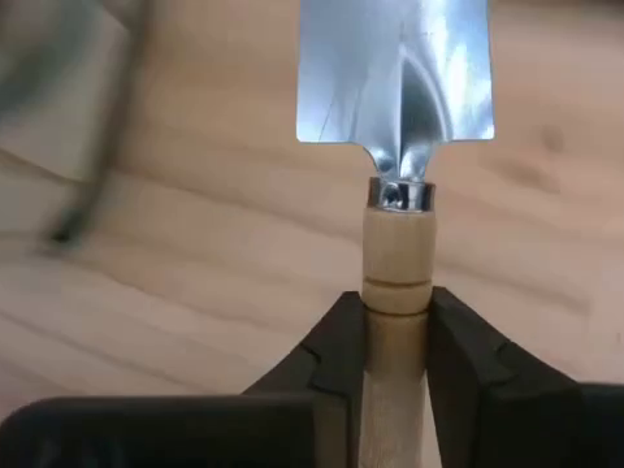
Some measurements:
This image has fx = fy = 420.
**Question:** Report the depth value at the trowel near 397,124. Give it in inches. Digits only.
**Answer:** 3.6

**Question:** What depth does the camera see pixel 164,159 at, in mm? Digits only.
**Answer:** 232

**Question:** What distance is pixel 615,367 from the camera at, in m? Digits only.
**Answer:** 0.166

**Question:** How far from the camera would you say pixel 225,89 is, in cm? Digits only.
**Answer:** 22.7

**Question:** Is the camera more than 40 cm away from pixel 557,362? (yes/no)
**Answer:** No.

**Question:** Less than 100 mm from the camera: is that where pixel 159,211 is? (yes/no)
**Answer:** No.

